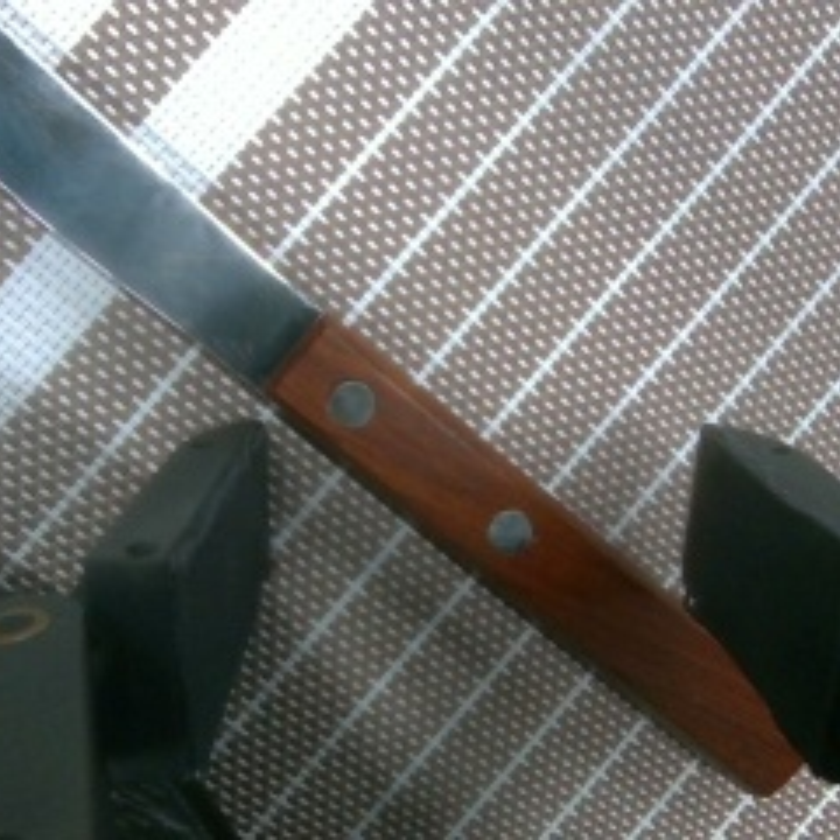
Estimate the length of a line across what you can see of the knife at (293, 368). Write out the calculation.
Physical span ≈ 1.3 cm
Edge pixels: (270, 398), (334, 319)
Apparent span = sqrt((334 - 270)^2 + (398 - 319)^2) = 102 px
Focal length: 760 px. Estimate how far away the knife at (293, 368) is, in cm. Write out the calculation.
Depth = focal length * physical span / apparent span = 760 * 1.3 / 102 = 9.7 cm
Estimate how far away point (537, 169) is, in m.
0.106
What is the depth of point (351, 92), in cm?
10.1
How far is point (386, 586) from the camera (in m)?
0.109
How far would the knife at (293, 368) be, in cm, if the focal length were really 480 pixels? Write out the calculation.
Depth = focal length * physical span / apparent span = 480 * 1.3 / 102 = 6.1 cm
